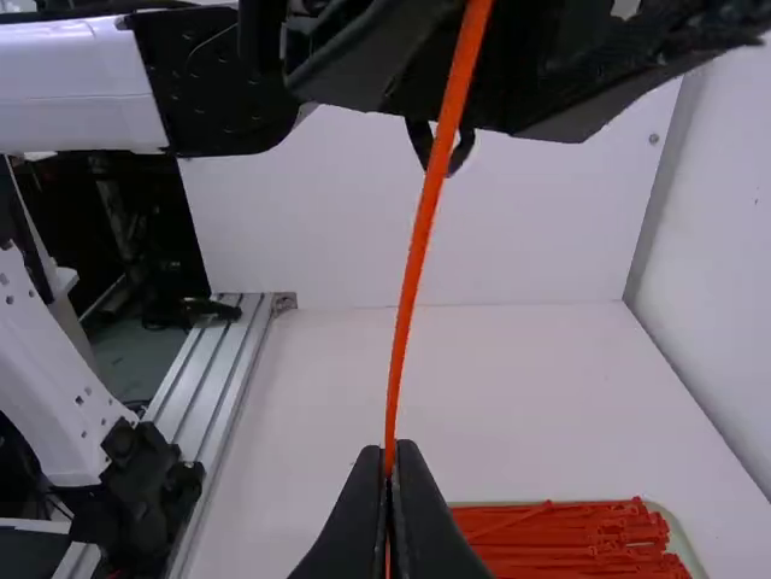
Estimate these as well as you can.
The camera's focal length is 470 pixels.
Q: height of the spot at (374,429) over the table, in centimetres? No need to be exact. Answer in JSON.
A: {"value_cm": 0}
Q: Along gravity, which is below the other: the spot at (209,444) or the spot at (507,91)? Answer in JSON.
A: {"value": "spot at (209,444)"}
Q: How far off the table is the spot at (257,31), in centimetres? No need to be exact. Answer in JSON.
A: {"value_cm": 51}
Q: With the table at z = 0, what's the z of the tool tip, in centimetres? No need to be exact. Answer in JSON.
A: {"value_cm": 44}
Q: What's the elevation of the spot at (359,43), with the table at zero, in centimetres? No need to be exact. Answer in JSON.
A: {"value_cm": 51}
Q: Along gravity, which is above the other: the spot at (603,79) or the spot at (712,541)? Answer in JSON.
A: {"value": "spot at (603,79)"}
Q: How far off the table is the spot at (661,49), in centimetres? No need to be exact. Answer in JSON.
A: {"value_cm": 51}
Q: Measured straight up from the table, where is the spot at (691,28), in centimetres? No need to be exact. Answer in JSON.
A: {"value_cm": 51}
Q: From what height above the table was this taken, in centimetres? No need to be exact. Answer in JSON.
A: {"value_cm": 52}
